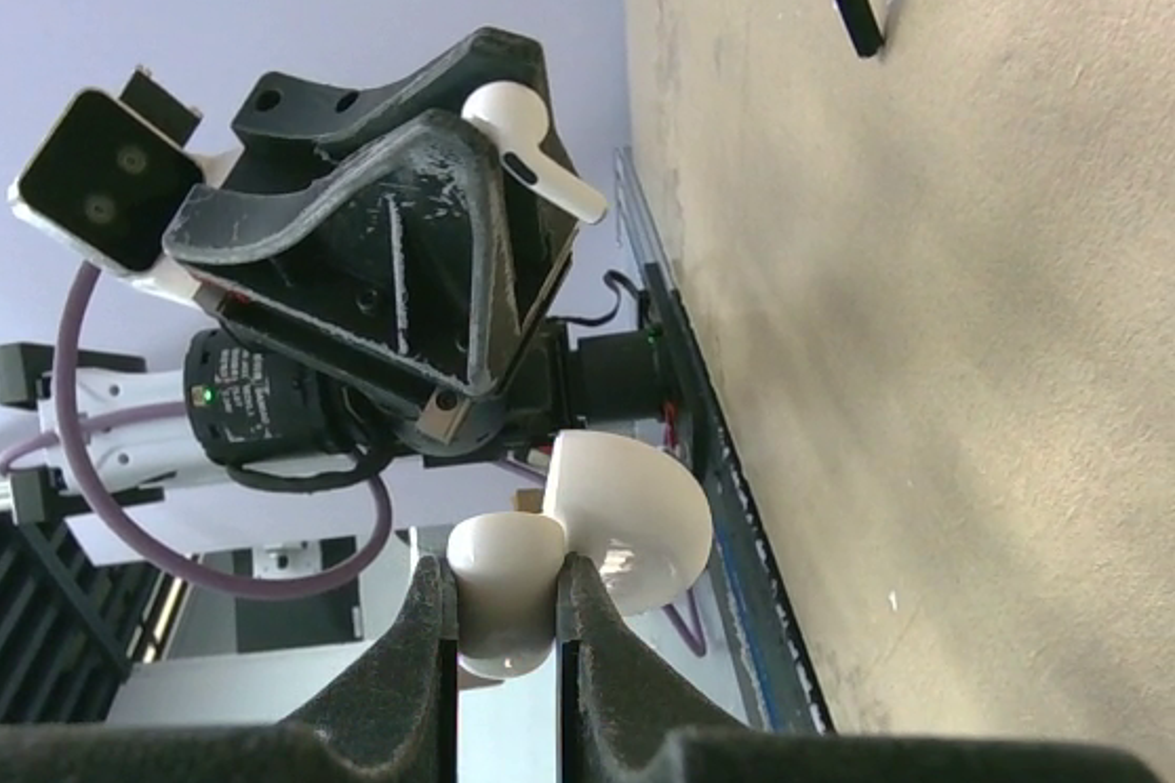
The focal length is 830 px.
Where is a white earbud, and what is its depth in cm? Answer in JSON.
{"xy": [508, 112], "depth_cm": 15.0}
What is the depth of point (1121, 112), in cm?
11.8
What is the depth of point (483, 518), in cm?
14.0
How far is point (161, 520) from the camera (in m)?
1.209
